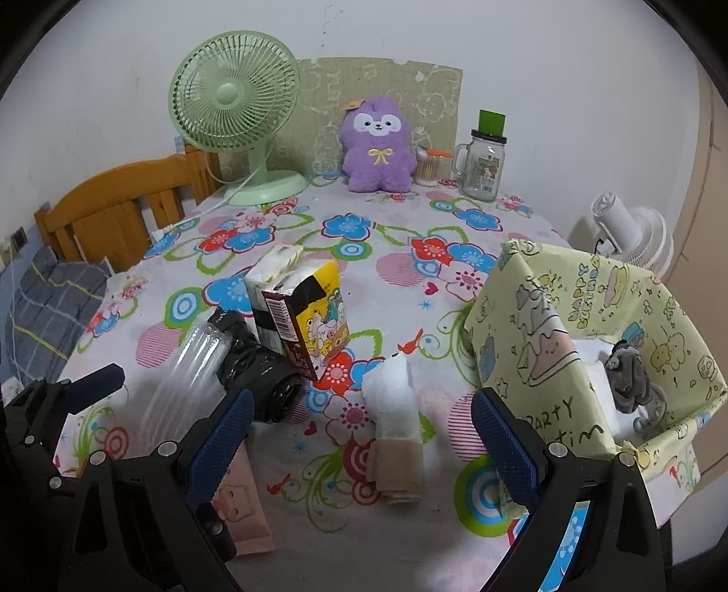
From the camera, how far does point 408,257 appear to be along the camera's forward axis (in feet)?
1.058

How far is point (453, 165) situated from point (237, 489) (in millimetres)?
670

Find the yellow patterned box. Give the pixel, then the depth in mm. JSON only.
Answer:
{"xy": [537, 328], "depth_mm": 118}

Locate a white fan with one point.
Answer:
(633, 237)

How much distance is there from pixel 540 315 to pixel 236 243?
361 mm

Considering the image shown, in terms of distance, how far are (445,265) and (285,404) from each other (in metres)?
0.235

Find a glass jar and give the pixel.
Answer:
[485,164]

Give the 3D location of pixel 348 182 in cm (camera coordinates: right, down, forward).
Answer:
(-2.8, -26.8, 53.5)

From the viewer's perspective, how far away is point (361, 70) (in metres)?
0.428

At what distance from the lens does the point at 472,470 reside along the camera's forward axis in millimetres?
148

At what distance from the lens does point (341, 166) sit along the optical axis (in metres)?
0.585

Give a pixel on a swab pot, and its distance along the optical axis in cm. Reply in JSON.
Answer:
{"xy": [428, 166], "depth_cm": 50.6}

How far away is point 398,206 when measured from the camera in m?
0.439

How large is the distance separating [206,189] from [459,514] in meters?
0.734

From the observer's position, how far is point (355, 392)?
193 millimetres

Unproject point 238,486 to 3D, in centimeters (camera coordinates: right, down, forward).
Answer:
(-7.2, 10.2, 12.9)

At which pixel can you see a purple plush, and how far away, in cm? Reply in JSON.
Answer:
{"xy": [378, 146], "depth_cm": 44.5}

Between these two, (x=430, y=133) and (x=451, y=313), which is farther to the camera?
(x=430, y=133)

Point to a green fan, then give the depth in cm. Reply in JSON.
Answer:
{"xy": [237, 109], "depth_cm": 30.5}

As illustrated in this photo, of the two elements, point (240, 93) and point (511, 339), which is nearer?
point (511, 339)

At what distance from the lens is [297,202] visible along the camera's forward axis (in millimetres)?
454

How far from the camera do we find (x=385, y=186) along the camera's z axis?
48.2 cm

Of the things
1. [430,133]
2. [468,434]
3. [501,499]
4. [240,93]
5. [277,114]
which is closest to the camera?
[501,499]
